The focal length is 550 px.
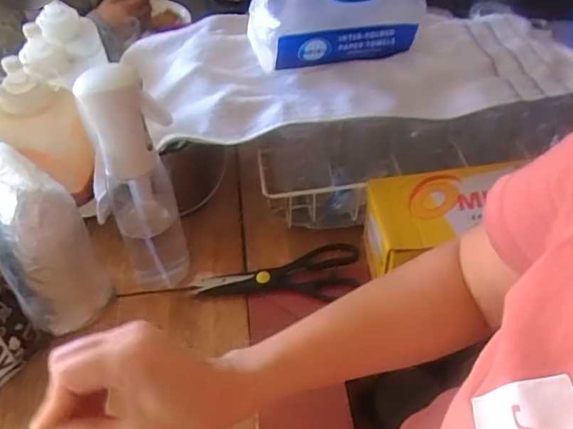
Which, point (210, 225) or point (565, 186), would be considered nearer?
point (565, 186)

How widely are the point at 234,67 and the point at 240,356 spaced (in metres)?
0.42

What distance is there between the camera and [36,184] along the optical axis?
0.48 metres

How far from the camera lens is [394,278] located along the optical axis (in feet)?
1.41

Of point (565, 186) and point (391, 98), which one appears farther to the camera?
point (391, 98)

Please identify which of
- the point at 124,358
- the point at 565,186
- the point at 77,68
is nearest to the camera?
the point at 565,186

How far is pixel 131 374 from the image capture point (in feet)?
1.06

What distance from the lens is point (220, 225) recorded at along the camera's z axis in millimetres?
737

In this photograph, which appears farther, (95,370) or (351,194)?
(351,194)

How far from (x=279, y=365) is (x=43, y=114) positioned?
42.8 cm

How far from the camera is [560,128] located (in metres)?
0.66

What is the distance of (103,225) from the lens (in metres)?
0.69

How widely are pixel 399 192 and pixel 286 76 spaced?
0.20 m

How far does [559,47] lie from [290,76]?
1.184ft

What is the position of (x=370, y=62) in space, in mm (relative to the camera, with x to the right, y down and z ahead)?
(106, -192, 677)

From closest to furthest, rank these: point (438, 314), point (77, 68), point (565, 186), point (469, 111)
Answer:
point (565, 186), point (438, 314), point (469, 111), point (77, 68)

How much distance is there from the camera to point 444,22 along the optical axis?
0.74m

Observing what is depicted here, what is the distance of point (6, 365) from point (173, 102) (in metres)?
0.33

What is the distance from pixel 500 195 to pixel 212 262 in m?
0.43

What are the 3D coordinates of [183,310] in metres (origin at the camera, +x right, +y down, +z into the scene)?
(-0.118, 0.111, 0.644)

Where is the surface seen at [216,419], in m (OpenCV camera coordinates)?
(-0.043, 0.127, 0.349)

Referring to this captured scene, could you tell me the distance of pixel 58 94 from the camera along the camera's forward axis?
64.6 cm

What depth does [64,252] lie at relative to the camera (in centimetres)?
53.4
